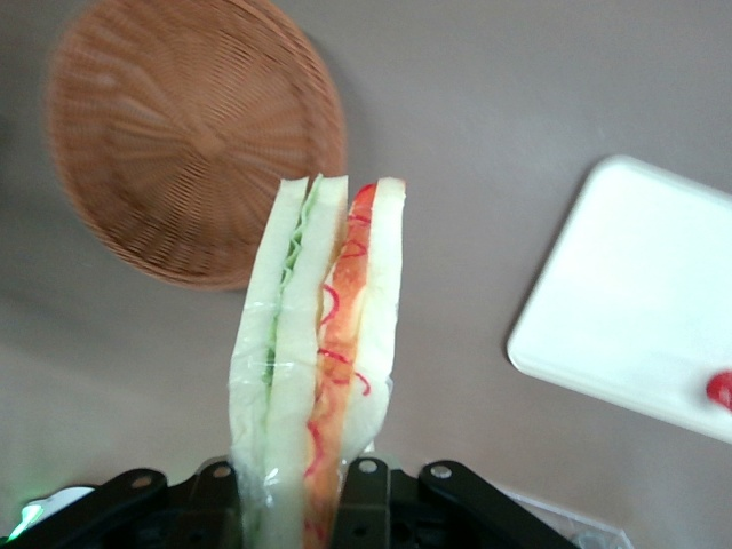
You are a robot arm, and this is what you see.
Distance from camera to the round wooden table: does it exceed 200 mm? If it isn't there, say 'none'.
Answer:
none
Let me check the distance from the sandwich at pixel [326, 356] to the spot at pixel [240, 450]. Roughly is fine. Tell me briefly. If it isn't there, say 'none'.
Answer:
Close to 35 mm.
